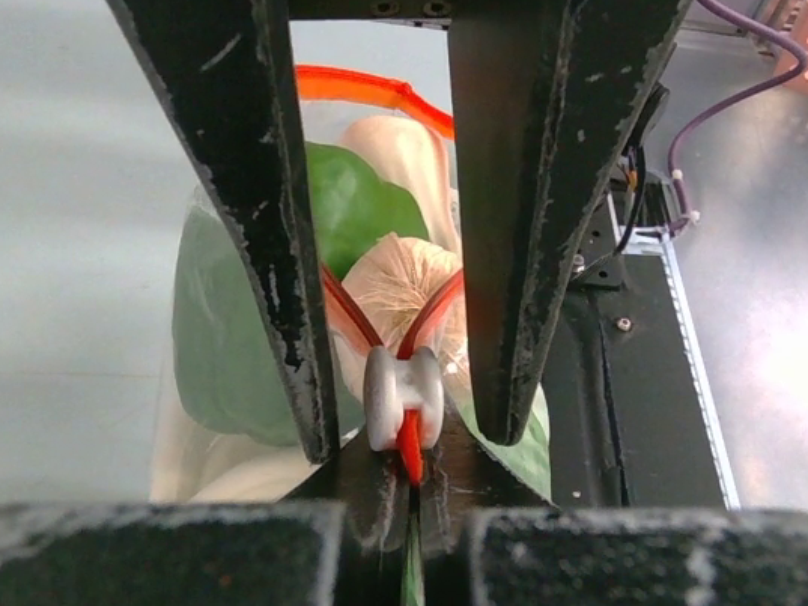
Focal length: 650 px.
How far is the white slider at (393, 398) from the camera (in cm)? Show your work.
Actual size ≈ 1.3 cm
Opposite edges: (363, 398), (443, 398)
Size in the image = 443 - 363 = 80 px
Depth = focal length × actual size / size in the image = 650 × 1.3 / 80 = 10.6 cm
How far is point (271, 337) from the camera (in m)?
0.090
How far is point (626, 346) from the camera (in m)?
0.433
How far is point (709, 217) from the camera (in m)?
0.523
